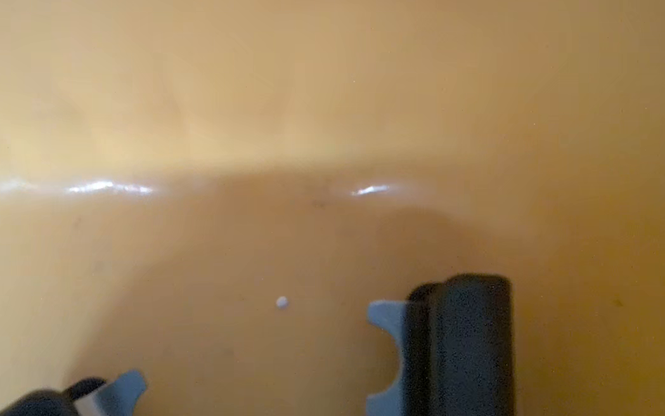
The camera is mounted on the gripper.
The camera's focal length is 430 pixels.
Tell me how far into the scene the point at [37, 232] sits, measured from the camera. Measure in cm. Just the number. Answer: 9.3
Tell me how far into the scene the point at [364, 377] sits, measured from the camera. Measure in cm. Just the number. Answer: 9.7
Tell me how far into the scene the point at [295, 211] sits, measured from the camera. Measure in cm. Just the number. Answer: 10.2
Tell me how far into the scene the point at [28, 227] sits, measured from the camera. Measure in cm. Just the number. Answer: 9.3
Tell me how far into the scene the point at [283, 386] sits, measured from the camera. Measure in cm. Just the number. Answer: 9.4
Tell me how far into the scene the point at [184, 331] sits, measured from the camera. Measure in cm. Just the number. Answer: 9.4
